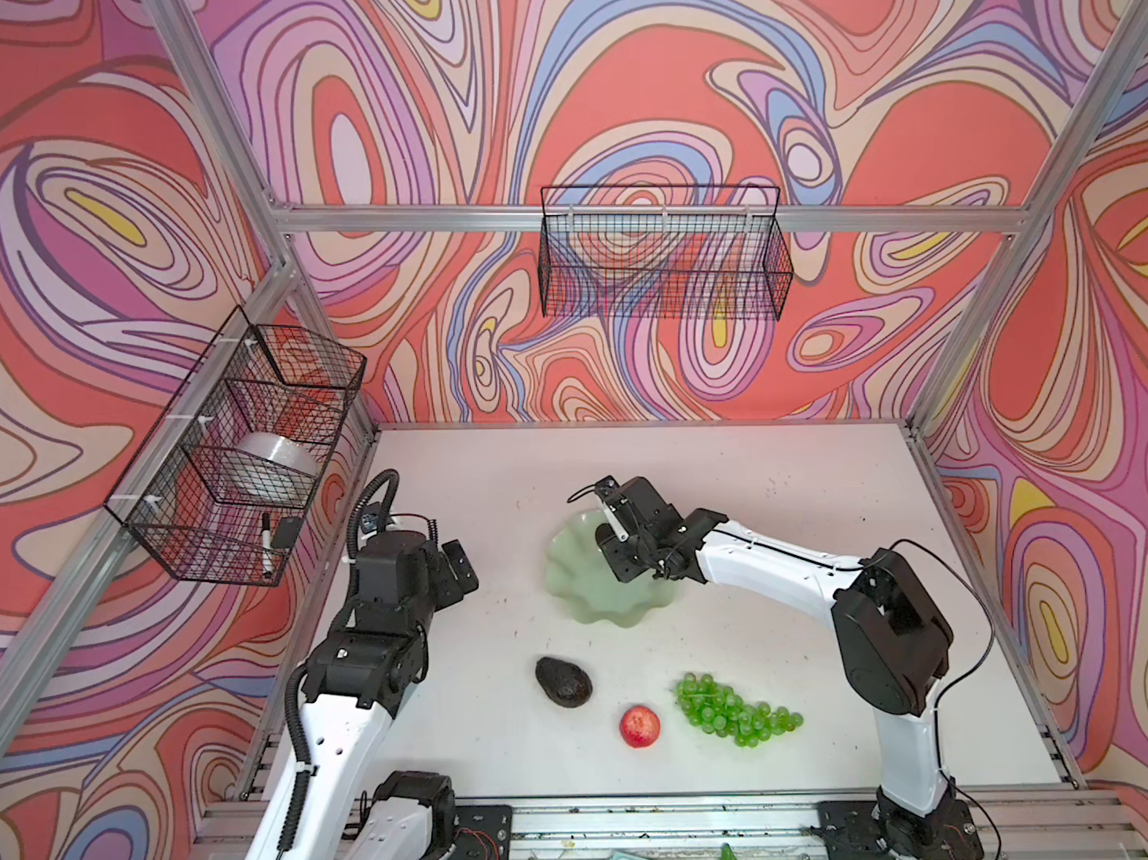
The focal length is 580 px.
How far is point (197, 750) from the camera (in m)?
0.760
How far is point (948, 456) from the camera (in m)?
1.193
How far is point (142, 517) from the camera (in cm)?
62.9
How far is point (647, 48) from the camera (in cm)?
77.6
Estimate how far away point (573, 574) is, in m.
0.987
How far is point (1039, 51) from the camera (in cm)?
77.8
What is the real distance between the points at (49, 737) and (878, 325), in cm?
131.8
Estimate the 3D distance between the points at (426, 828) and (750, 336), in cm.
95.4
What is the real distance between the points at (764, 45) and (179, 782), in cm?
122.8
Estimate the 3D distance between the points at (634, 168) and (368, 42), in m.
0.391
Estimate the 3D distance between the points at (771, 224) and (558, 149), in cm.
34.8
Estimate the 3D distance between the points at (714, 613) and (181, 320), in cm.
86.7
